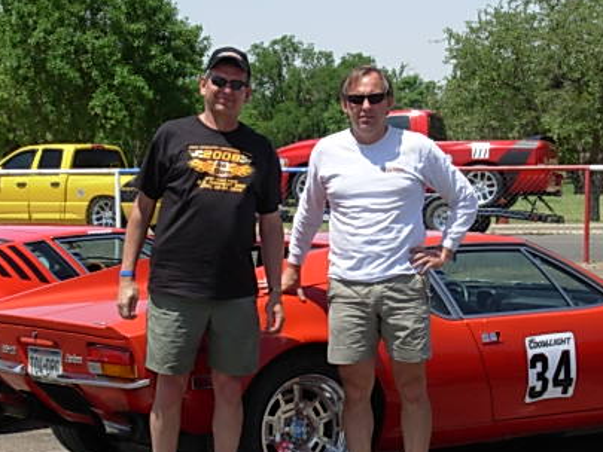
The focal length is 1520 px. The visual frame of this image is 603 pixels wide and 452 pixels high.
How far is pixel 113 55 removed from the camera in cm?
5535

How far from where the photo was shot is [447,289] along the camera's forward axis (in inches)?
276

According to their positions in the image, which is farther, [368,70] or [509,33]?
[509,33]

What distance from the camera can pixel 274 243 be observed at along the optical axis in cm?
629

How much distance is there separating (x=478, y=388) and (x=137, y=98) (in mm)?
49467

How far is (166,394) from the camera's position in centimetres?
602

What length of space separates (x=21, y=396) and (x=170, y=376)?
1145 millimetres

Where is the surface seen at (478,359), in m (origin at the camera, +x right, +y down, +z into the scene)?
(0.80, 0.60, 6.81)

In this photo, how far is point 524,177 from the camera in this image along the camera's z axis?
22326mm

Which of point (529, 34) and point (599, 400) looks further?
point (529, 34)

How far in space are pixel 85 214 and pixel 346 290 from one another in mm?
19632

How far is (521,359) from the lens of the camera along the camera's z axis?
6.91 meters

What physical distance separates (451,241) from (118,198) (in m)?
13.5

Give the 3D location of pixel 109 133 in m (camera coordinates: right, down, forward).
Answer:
(-7.10, -3.44, 56.79)

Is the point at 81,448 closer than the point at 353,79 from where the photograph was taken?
No

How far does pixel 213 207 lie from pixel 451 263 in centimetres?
156

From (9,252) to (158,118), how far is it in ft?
161

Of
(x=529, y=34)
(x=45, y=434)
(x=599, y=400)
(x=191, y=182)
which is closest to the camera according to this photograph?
(x=191, y=182)

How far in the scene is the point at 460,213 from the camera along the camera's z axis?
20.8ft

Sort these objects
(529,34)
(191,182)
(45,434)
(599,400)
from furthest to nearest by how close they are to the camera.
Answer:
(529,34), (45,434), (599,400), (191,182)

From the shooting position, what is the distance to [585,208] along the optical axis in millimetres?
18671

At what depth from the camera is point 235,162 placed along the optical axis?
605 centimetres

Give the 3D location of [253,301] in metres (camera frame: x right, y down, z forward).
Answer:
(-0.19, 0.30, 6.10)
